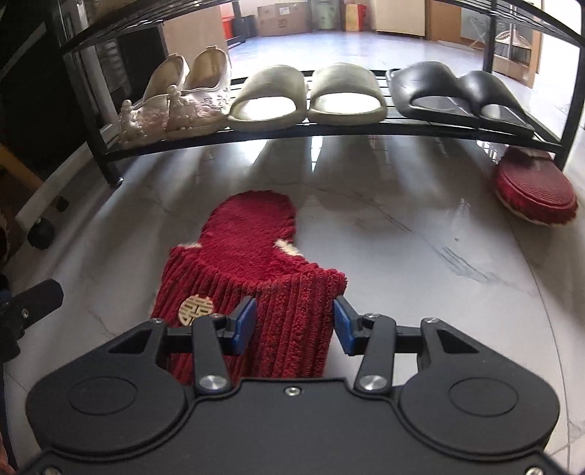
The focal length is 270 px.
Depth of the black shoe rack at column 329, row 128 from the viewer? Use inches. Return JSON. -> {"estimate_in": 12.1}
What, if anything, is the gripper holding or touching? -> unclear, but a red ribbed fabric item is right at its jaws
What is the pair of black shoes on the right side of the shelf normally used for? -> wearing on the feet
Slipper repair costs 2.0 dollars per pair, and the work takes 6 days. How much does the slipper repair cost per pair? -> 2.0 dollars
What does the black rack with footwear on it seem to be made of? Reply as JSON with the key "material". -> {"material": "metal"}
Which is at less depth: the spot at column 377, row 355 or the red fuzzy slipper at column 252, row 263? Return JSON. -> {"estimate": "spot at column 377, row 355"}
